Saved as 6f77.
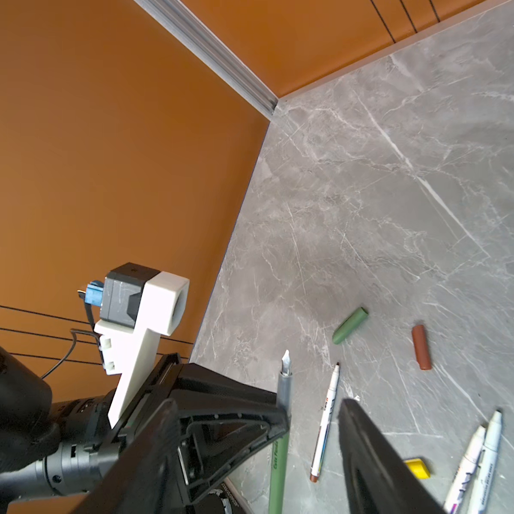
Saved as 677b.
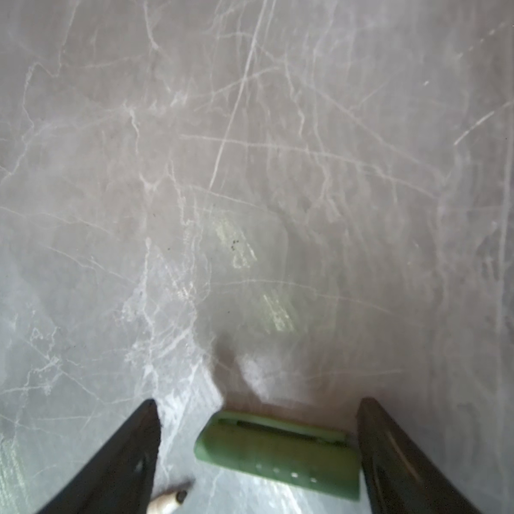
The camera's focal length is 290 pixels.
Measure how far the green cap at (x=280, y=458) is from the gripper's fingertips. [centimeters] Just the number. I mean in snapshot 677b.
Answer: 1.7
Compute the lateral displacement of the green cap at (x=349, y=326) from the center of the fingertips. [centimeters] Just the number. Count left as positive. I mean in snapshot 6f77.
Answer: -12.1
